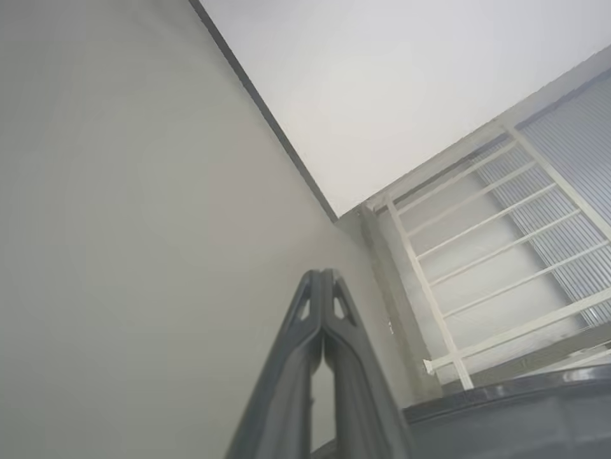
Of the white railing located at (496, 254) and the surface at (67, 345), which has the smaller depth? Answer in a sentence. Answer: The surface at (67, 345) is nearer.
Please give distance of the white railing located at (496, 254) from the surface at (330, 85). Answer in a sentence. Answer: My estimate is 96.2 cm.
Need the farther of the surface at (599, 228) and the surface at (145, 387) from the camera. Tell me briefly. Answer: The surface at (599, 228), I'd say.
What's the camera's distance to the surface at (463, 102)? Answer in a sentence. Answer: I'd estimate 103.1 cm.
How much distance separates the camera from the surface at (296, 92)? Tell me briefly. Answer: About 121.1 cm.
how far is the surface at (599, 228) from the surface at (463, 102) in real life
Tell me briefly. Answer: About 67.5 cm.
